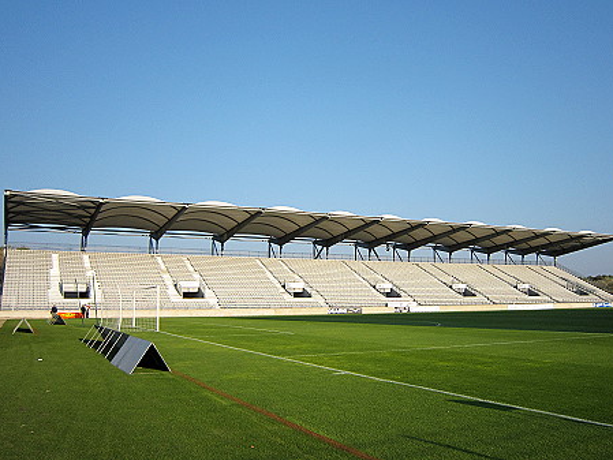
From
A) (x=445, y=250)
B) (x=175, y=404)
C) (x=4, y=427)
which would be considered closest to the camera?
(x=4, y=427)

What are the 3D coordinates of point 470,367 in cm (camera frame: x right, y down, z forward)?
(342, 288, 1135)

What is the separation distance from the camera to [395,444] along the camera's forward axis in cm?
567

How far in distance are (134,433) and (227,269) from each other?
4891cm

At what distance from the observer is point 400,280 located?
197 feet

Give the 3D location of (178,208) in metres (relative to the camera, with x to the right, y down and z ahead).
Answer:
(-10.43, -1.78, 45.85)

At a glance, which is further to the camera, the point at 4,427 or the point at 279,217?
the point at 279,217

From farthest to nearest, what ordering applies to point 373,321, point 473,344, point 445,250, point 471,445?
1. point 445,250
2. point 373,321
3. point 473,344
4. point 471,445

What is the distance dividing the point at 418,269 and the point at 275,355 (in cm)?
5249

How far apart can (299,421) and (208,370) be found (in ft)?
17.4

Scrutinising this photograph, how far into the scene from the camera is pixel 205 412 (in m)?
7.46

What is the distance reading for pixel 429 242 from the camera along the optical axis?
64.0 metres

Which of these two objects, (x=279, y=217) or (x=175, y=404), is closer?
(x=175, y=404)

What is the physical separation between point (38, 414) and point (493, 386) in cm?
680

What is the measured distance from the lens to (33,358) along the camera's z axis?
47.6ft

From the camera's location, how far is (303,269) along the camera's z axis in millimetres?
58822

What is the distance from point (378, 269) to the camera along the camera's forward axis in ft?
205

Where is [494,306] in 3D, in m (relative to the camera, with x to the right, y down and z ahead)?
(18.96, 7.70, 54.50)

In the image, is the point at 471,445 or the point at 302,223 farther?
the point at 302,223

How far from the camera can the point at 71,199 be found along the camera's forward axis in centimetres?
4225

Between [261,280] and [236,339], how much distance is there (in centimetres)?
3359

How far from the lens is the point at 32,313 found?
40.8 metres

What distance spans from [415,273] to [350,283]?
403 inches
